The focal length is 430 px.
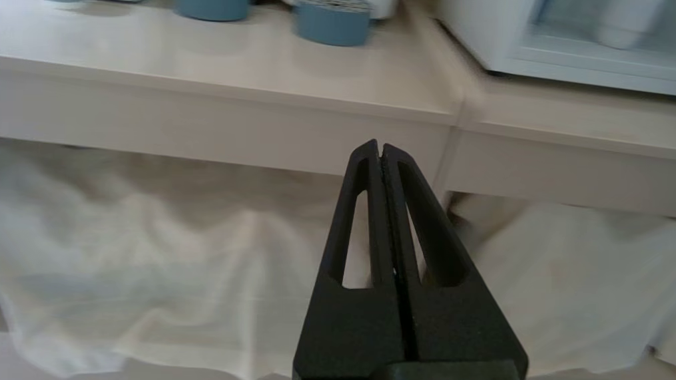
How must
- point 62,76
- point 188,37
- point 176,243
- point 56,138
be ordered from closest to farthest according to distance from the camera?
point 62,76, point 56,138, point 188,37, point 176,243

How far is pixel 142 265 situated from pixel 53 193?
7.60 inches

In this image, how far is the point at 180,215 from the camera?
725mm

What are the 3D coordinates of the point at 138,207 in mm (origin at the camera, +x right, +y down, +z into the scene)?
(-324, 28, 722)

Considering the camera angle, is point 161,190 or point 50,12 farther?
point 161,190

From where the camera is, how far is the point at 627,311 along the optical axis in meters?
0.791

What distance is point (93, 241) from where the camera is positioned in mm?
737

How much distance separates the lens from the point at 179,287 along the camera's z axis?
0.762 metres

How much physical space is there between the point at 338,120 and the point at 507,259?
434mm

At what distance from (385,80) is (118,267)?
54.7 cm

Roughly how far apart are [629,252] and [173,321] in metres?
0.796

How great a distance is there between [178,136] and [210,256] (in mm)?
288

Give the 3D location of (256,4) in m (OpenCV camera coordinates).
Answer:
(-0.141, -0.324, 0.753)

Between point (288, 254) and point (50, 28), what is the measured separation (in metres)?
0.464

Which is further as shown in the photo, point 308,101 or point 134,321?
point 134,321

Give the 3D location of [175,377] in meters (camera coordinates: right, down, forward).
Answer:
(-0.282, 0.325, 0.779)

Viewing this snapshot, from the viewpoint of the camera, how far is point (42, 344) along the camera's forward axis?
2.414 feet

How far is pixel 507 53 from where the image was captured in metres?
0.580

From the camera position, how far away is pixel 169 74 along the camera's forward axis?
18.51 inches

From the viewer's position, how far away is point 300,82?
0.503 metres

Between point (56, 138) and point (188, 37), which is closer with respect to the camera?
point (56, 138)

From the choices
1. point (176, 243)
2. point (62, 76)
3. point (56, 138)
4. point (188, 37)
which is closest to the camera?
point (62, 76)

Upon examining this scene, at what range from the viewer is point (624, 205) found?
56.6cm
